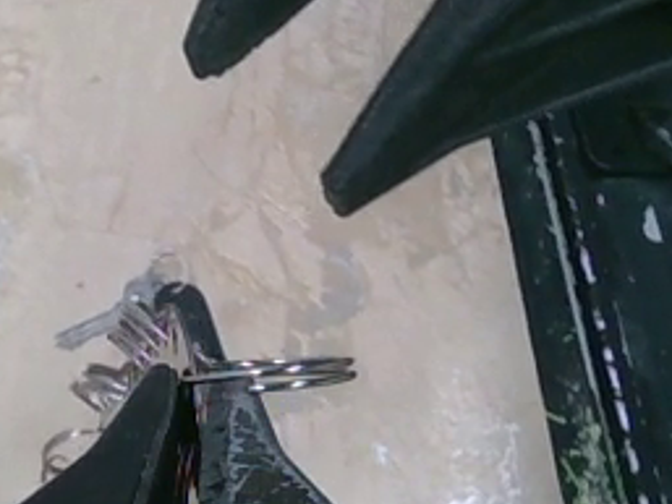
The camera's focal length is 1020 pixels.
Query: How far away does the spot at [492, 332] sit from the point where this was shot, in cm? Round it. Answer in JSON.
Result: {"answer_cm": 44}
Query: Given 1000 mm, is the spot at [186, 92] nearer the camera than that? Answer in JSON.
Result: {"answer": true}
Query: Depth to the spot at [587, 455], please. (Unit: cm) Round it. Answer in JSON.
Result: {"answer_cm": 42}
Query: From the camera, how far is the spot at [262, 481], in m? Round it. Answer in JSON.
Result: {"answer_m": 0.10}
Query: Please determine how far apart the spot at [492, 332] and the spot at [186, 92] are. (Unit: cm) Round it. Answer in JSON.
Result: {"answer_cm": 18}
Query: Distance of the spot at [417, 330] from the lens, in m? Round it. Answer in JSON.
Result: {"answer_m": 0.43}
